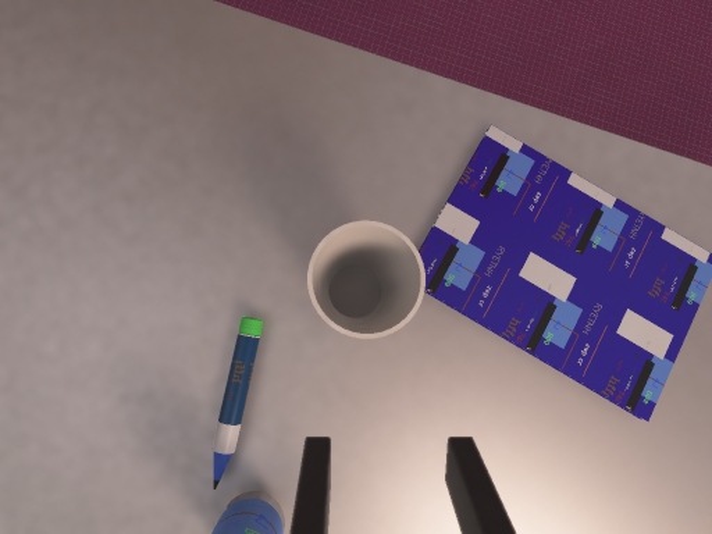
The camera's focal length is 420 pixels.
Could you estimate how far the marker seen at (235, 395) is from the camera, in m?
0.338 metres
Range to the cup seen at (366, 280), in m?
0.372 metres
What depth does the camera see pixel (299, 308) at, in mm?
369 millimetres
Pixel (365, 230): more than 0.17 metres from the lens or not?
yes
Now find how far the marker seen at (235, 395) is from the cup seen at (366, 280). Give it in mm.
144 millimetres
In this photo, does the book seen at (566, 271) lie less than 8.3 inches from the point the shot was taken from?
no
